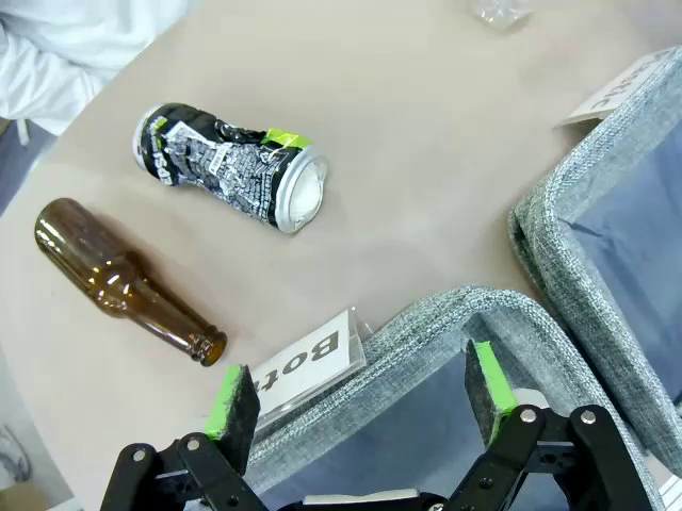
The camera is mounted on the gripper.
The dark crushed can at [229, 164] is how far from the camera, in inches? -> Close to 8.9in.
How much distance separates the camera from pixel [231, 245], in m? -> 0.267m.
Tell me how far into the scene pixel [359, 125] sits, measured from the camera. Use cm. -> I'd say 26.2cm.
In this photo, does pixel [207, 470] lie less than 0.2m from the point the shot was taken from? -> Yes.
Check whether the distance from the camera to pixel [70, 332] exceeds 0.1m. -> Yes.
